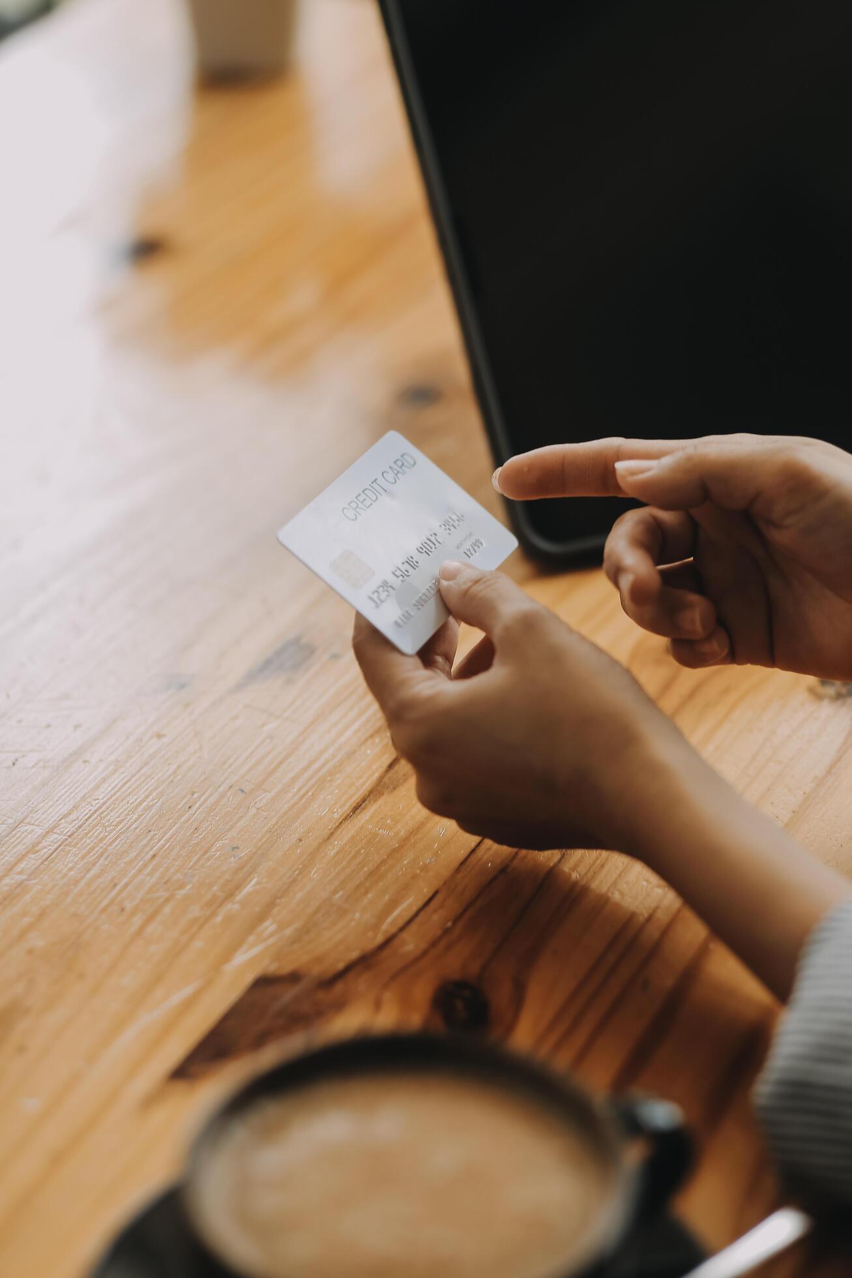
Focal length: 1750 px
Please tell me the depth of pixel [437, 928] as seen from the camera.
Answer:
20.2 inches
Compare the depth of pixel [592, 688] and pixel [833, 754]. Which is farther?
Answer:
Pixel [833, 754]
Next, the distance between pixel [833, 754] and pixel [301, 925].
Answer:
7.2 inches
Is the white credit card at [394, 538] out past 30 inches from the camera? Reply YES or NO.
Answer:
NO
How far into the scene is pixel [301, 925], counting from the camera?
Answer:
20.3 inches
